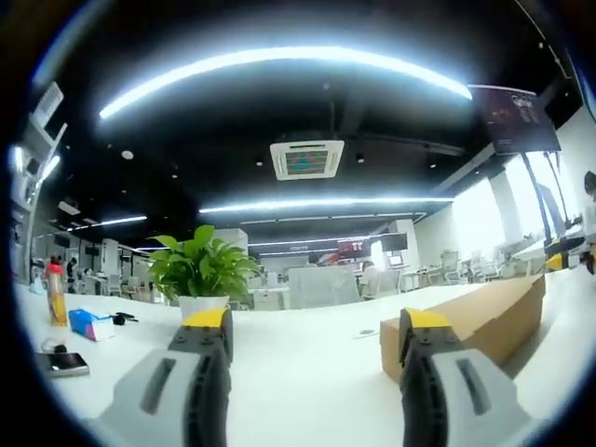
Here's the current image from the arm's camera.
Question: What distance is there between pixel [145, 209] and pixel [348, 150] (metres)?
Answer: 4.47 meters

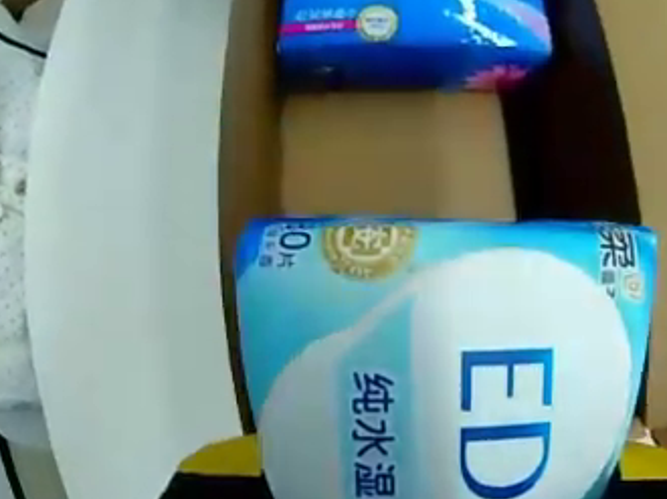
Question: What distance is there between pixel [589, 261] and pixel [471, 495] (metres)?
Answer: 0.05 meters

